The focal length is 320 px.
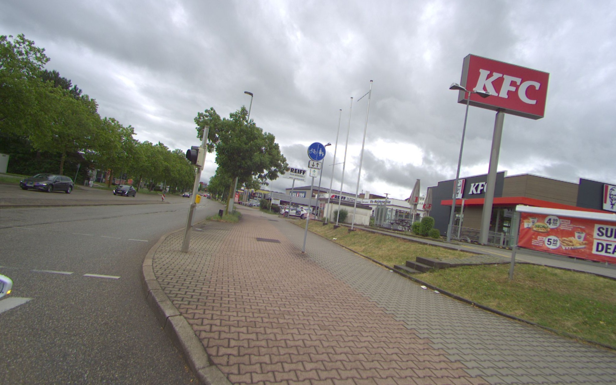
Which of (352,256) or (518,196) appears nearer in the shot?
(352,256)

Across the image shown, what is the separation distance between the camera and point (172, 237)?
31.1ft

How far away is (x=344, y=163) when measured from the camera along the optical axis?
20.6 m

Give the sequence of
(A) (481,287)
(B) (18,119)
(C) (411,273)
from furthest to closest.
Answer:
(B) (18,119), (C) (411,273), (A) (481,287)

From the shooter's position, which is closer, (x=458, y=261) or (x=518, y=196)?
(x=458, y=261)

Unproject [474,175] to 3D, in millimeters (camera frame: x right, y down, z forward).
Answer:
(14765, -2193, 28413)

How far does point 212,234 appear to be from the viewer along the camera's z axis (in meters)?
12.1

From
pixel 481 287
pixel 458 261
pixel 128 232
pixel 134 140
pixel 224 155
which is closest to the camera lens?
pixel 481 287

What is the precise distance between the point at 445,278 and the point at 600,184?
23.6 meters

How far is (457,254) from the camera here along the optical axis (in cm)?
973

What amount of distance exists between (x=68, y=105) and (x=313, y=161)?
40.1 meters

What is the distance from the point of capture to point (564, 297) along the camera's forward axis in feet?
20.4

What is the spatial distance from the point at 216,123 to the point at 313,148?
20.9 metres

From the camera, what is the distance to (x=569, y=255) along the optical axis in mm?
6645

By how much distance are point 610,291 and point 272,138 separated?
84.0ft

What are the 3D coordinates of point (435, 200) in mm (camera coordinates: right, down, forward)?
(13816, -95, 34688)

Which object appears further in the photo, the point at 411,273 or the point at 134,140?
the point at 134,140

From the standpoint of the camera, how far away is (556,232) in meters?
6.82

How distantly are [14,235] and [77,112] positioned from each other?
126 feet

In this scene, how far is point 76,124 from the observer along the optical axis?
39.1 metres

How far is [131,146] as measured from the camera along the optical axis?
177 ft

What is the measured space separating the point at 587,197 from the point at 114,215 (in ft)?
99.5

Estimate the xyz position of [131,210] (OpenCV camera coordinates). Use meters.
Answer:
(-10.95, 0.55, 19.47)
